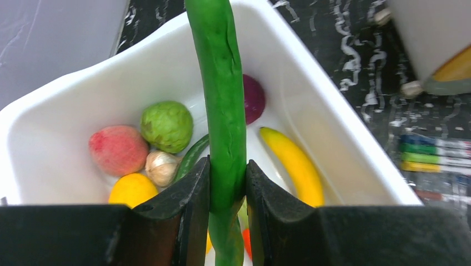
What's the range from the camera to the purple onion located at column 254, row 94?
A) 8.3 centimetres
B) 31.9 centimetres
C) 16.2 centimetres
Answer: B
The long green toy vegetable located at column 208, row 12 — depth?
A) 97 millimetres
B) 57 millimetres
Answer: A
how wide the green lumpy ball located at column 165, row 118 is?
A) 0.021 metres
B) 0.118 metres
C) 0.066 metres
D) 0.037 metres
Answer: C
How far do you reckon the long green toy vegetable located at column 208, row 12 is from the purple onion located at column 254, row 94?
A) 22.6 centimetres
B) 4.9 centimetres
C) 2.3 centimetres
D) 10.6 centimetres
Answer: A
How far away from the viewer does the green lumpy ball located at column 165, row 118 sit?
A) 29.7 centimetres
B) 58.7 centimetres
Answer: A
